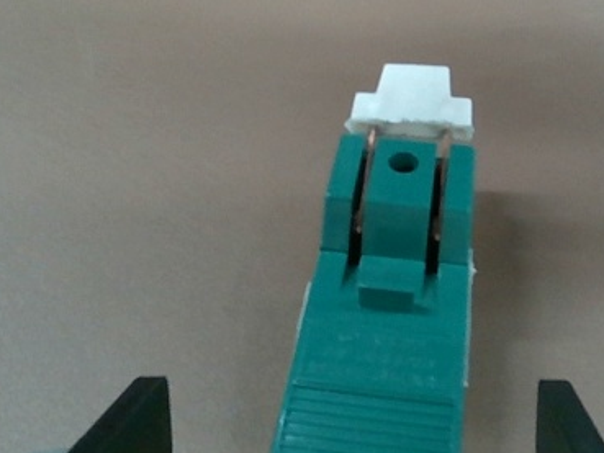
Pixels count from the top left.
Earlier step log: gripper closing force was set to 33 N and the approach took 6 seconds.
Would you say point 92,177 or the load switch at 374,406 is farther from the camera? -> point 92,177
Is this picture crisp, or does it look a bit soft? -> It looks a bit soft and grainy rather than crisp.
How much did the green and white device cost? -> Can't tell from the photo.
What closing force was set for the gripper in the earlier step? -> The gripper closing force was set to 33 N.
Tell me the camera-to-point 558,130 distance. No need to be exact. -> 252 mm
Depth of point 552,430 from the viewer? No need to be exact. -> 132 mm
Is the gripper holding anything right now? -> No, its two dark fingers are apart and nothing is held between them.
